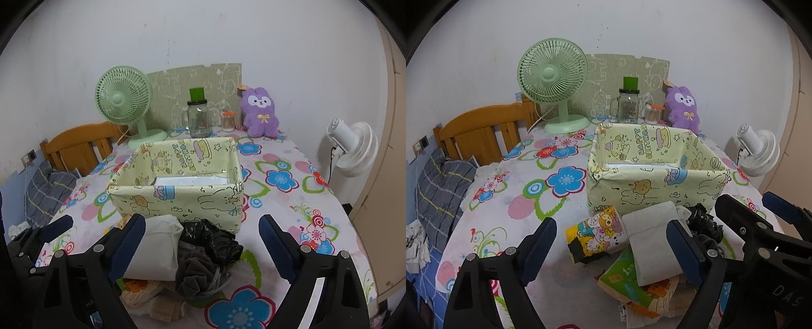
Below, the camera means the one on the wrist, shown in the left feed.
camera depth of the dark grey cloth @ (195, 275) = 14 centimetres.
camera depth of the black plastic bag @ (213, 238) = 19 centimetres.
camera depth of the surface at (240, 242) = 22 centimetres.
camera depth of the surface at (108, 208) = 31 centimetres.
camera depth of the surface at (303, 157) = 40 centimetres.
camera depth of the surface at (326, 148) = 66 centimetres.
